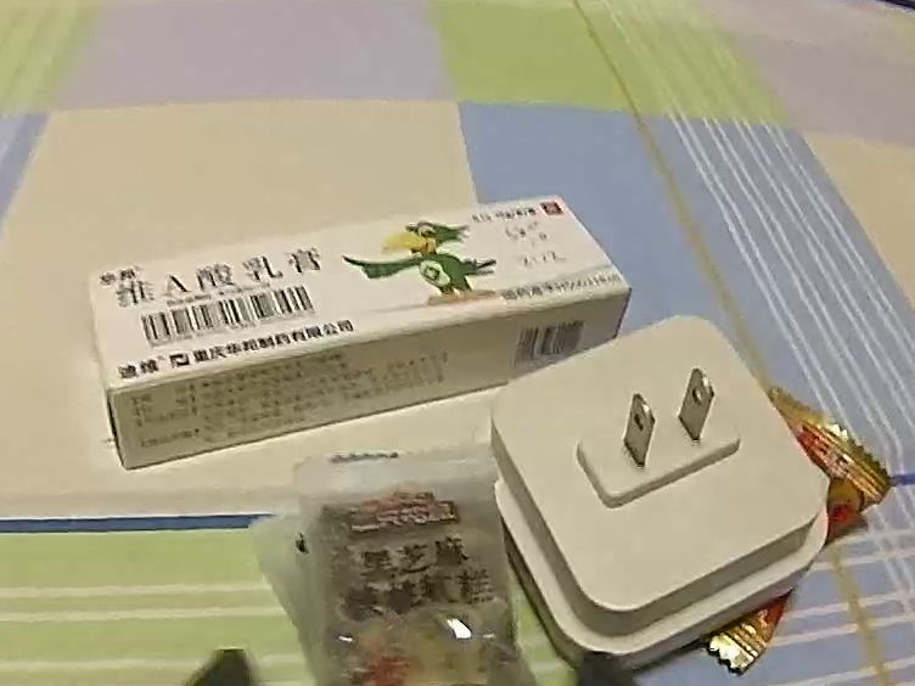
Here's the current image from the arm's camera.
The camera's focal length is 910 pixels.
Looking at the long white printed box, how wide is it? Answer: Approximately 45mm
